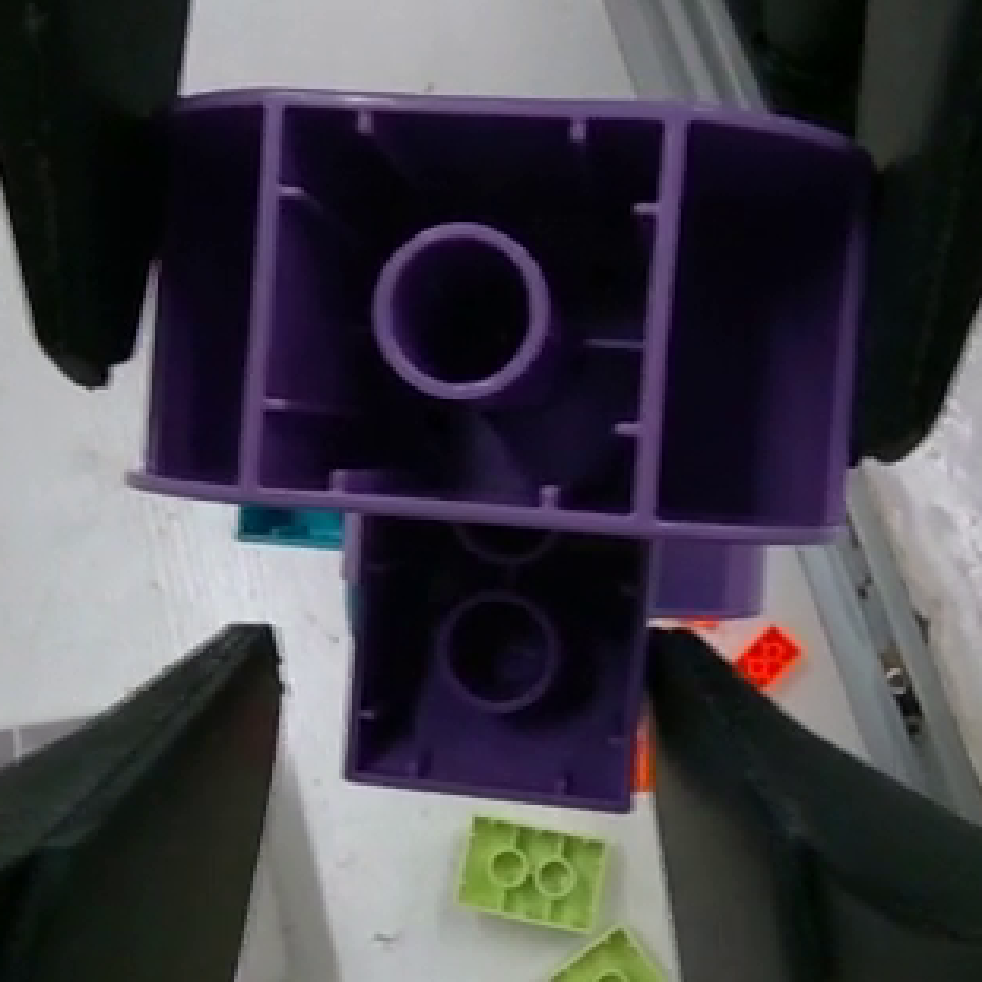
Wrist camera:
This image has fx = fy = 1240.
Suppose the image were accidentally flipped horizontally. Would the long purple lego brick at pixel (x=324, y=327) then show up to the left or right of the lime green brick at pixel (x=524, y=872)?
Right.
If you scanned the image starting at its right edge, which would you reach last, the lime green brick at pixel (x=524, y=872) or the long purple lego brick at pixel (x=324, y=327)?
The long purple lego brick.
